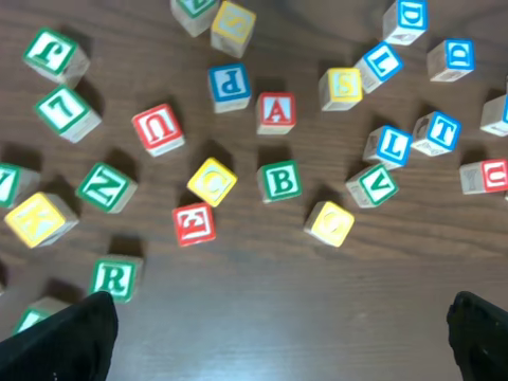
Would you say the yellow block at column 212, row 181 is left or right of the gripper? left
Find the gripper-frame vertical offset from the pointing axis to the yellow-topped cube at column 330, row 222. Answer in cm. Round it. 8cm down
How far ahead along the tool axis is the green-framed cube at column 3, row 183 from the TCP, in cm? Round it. about 15cm
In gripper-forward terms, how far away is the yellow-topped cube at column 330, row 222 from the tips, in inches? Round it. about 7in
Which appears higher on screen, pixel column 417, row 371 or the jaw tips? the jaw tips
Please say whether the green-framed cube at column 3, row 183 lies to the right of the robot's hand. nope
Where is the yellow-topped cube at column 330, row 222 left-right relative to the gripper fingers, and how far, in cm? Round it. 4cm to the right
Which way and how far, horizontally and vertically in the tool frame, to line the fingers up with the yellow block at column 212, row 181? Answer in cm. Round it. 5cm to the left / 4cm down
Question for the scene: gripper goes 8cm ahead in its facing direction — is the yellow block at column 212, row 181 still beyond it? yep
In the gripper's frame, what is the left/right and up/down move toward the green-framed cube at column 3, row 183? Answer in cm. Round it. 20cm to the left / 3cm down
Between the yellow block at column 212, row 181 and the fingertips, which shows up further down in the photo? the fingertips
